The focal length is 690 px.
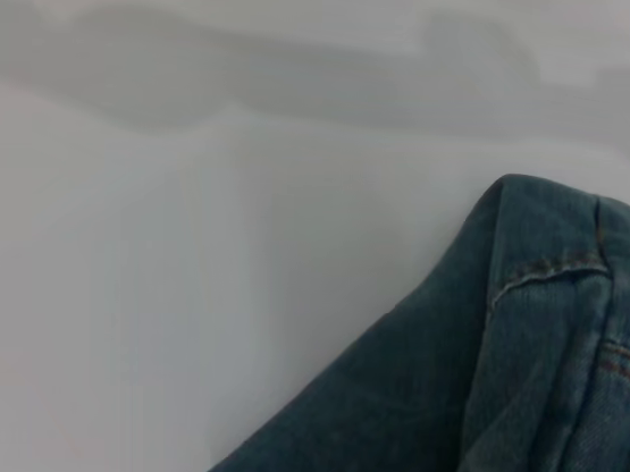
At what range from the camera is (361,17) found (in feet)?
1.332

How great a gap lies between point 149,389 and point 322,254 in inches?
3.66

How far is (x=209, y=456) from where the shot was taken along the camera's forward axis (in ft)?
0.804

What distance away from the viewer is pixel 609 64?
421 mm

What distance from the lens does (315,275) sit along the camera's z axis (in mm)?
296

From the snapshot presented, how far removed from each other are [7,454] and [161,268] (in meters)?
0.087

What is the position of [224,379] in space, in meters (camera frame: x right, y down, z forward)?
(-0.034, 0.054, 0.262)

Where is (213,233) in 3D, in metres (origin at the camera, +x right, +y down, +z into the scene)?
(-0.044, -0.001, 0.300)

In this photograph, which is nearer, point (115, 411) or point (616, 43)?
point (115, 411)

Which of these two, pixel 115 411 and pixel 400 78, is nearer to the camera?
pixel 115 411

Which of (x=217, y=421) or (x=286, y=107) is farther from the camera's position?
(x=286, y=107)

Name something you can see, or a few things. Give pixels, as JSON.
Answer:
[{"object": "shorts", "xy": [504, 381]}]

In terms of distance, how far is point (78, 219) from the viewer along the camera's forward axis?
293 mm

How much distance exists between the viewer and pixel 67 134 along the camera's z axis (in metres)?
0.318

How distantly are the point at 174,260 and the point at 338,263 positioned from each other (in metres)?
0.070

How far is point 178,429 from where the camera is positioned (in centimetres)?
24.9

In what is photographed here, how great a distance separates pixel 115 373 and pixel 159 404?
0.067 ft

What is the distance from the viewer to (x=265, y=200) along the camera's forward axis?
0.315 metres
